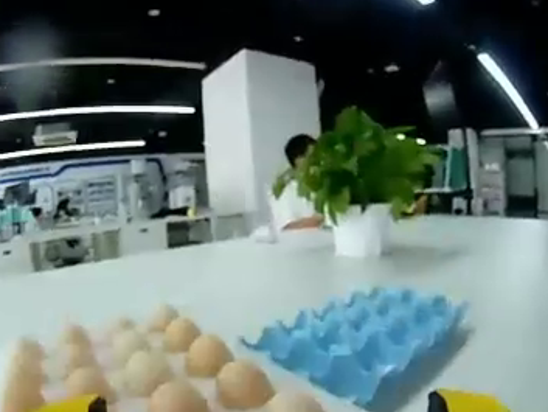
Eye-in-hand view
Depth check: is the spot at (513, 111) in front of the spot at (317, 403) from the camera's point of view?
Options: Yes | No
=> No
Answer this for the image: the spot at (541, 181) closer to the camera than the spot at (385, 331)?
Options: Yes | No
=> No
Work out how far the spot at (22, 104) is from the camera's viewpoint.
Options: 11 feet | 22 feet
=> 11 feet
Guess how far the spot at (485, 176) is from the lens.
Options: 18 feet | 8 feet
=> 18 feet
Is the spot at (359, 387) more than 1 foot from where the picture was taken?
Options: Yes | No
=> No
